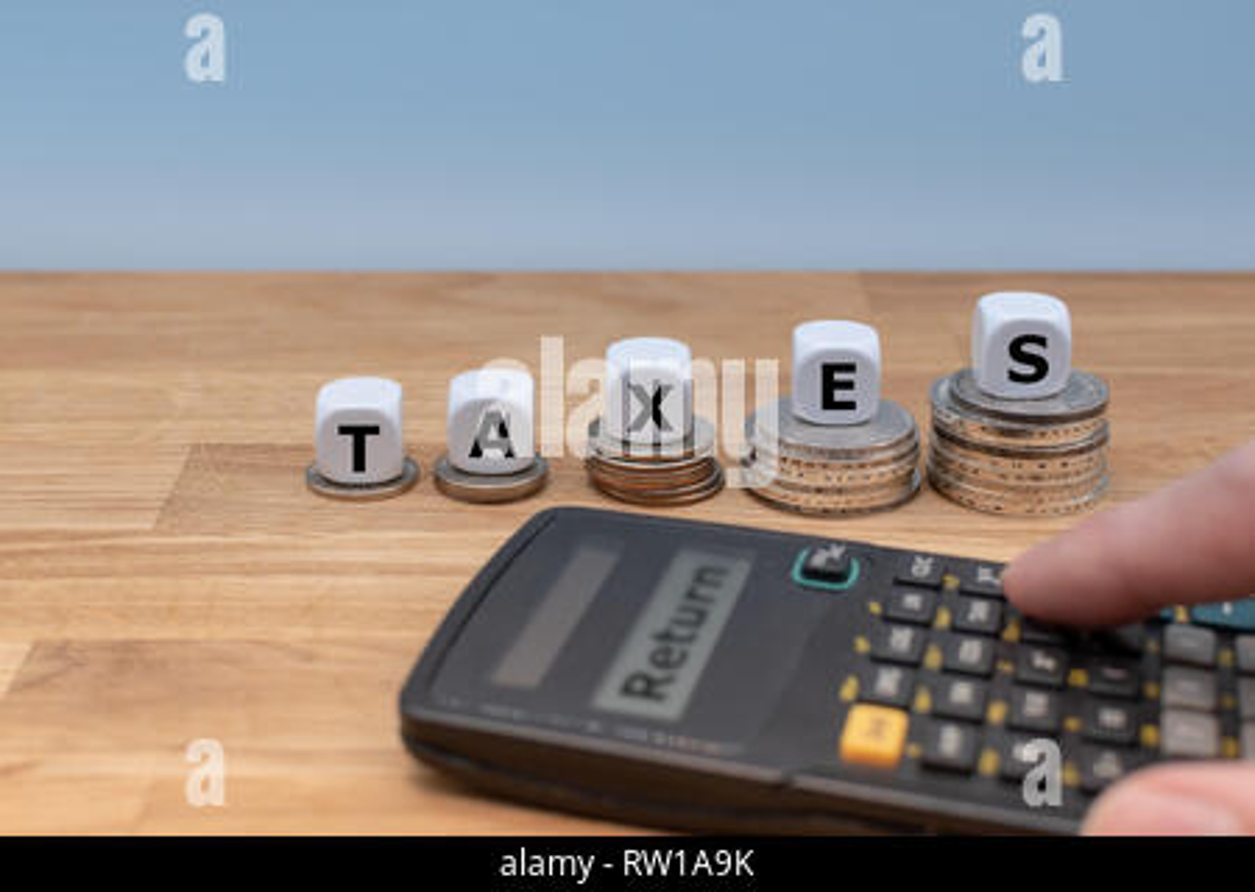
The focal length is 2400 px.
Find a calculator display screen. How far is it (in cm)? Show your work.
Pixel: (673, 636)
Opposite edges: (626, 714), (723, 553)
Size in pixels = √((723 − 626)² + (714 − 553)²) = 188 px
Physical size ≈ 2.5 cm
Distance = focal length × physical size / size in pixels = 2400 × 2.5 / 188 = 31.9 cm
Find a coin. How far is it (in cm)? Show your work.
Pixel: (1013, 497)
Opposite edges: (930, 480), (1094, 503)
Size in pixels = √((1094 − 930)² + (503 − 480)²) = 166 px
Physical size ≈ 2.6 cm
Distance = focal length × physical size / size in pixels = 2400 × 2.6 / 166 = 37.6 cm
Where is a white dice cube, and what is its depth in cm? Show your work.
Pixel: (492, 422)
Opposite edges: (489, 472), (495, 369)
Size in pixels = √((495 − 489)² + (472 − 369)²) = 103 px
Physical size ≈ 1.6 cm
Distance = focal length × physical size / size in pixels = 2400 × 1.6 / 103 = 37.3 cm
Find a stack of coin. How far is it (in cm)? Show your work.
Pixel: (1019, 447)
Opposite edges: (930, 444), (1105, 450)
Size in pixels = √((1105 − 930)² + (450 − 444)²) = 175 px
Physical size ≈ 2.7 cm
Distance = focal length × physical size / size in pixels = 2400 × 2.7 / 175 = 37.0 cm
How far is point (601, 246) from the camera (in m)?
0.474
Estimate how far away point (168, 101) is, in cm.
45.5
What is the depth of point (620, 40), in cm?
44.9
